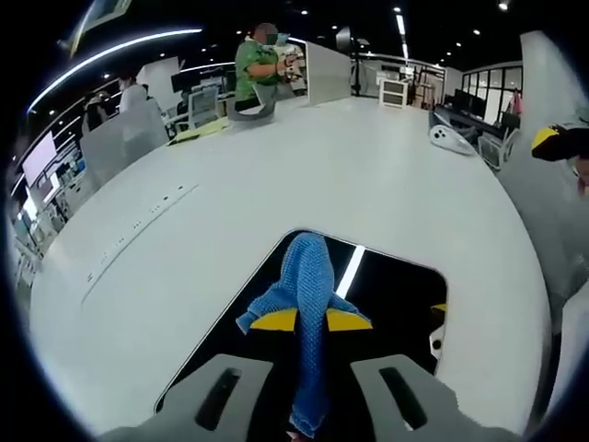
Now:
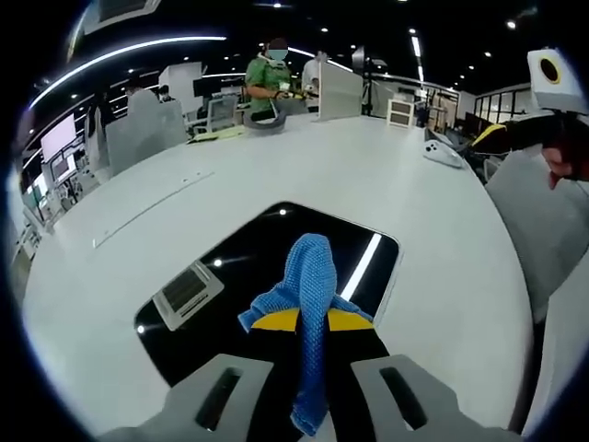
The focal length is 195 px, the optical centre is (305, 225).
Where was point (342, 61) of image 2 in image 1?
[324, 42]
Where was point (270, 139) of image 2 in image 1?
[258, 132]
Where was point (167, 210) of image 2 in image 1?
[150, 244]
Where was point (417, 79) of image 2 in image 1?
[401, 57]
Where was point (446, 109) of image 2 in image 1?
[434, 85]
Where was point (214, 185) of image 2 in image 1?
[202, 203]
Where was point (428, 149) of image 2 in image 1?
[436, 136]
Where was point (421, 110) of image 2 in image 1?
[408, 87]
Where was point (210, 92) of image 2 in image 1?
[189, 86]
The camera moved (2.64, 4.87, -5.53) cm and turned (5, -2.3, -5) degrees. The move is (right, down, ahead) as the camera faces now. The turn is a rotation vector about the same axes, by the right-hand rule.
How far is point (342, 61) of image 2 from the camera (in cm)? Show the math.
Match in image 1: (324, 42)
Lens distortion: too large to triangulate
Depth ≈ 431.7 cm
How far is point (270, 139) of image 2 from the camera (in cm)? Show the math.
Match in image 1: (258, 132)
Lens distortion: too large to triangulate
Depth ≈ 59.7 cm
